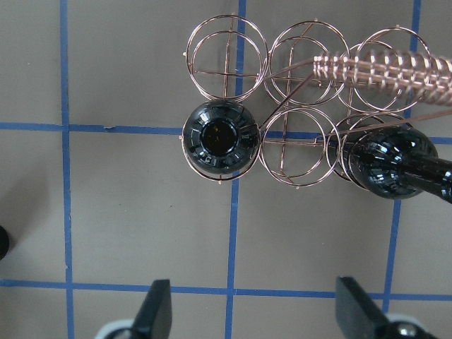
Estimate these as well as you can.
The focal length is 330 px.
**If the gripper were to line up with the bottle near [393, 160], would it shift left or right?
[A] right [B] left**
A

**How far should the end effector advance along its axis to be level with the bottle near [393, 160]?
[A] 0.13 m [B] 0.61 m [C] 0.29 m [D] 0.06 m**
A

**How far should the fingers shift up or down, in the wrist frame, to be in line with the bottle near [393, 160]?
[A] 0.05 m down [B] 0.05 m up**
B

